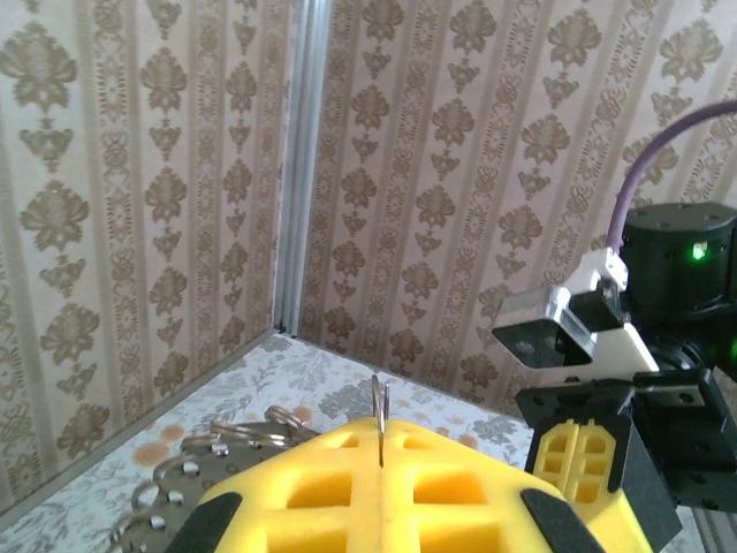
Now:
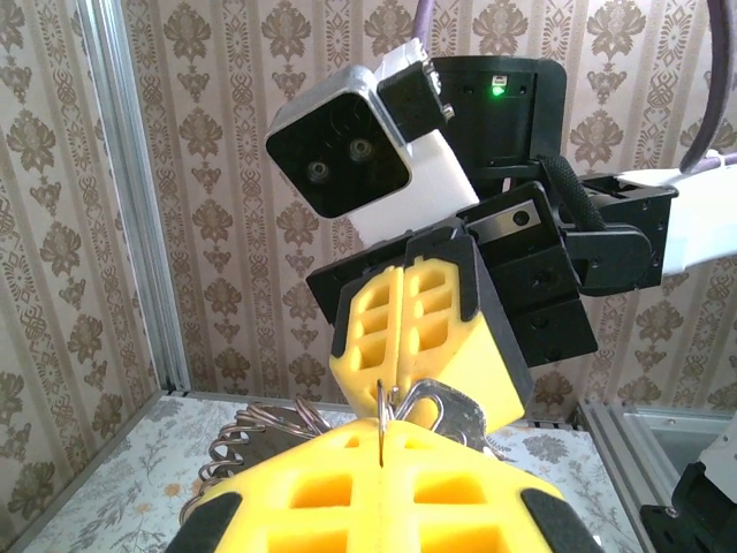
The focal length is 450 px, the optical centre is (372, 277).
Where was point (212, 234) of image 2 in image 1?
[354, 200]
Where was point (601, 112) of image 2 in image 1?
out of view
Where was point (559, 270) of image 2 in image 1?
moved
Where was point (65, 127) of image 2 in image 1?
[265, 81]
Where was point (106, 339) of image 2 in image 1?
[247, 269]
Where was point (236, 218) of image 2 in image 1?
[380, 189]
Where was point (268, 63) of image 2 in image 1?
[448, 54]
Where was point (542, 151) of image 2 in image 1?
moved
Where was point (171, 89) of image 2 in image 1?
[354, 64]
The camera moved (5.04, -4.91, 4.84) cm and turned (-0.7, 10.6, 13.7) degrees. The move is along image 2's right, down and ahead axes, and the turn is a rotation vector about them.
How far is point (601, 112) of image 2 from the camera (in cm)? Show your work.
Same point in image 1: out of view, so can't triangulate
Depth ≈ 59.0 cm
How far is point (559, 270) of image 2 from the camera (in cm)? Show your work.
Same point in image 1: it moved, so can't triangulate
Depth ≈ 16.9 cm
